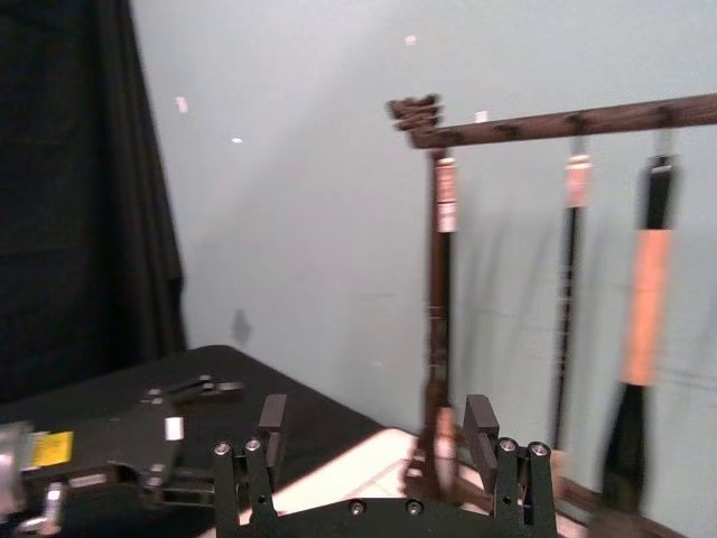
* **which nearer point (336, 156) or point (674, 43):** point (674, 43)
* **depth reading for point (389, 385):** 58.7 cm
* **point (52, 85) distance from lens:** 81.6 cm
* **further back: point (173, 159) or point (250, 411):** point (173, 159)
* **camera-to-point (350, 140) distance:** 57.1 cm
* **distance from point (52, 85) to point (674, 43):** 96.6 cm
